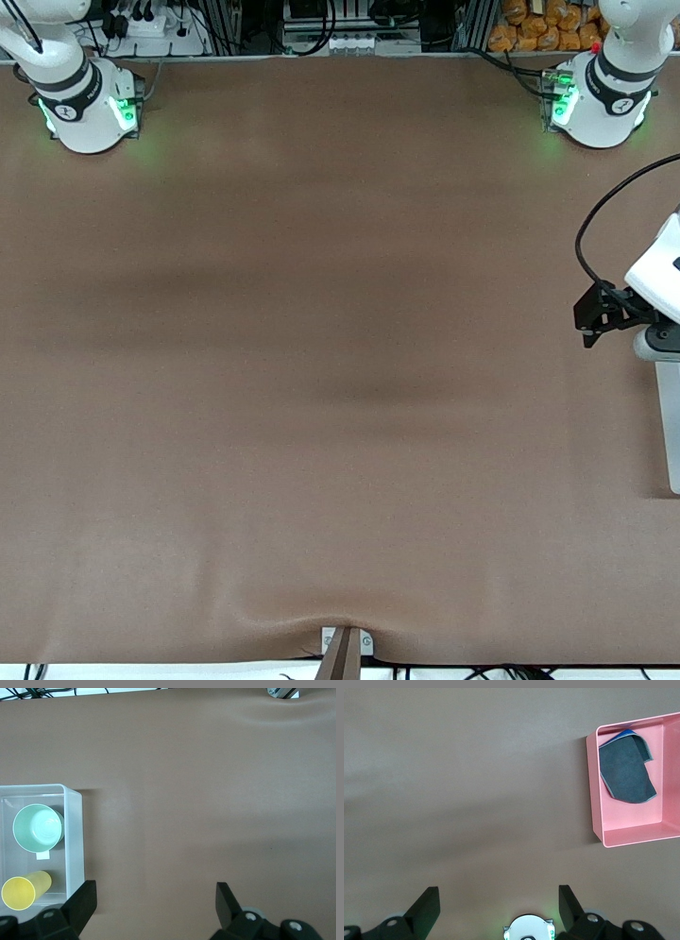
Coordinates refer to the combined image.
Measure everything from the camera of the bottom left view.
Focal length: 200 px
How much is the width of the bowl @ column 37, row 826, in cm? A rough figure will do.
About 12 centimeters across.
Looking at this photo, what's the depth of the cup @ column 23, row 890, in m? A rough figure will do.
Close to 0.49 meters.
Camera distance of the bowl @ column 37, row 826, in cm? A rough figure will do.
Approximately 54 centimeters.
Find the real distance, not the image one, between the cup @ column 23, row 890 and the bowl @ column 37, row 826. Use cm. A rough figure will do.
The distance is about 16 centimeters.
